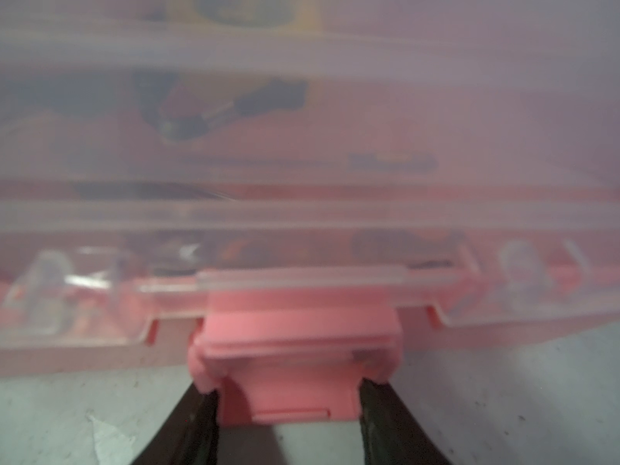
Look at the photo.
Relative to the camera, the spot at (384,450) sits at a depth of 72 millimeters.
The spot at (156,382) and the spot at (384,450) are 79 millimeters apart.
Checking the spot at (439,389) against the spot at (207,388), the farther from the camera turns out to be the spot at (439,389).
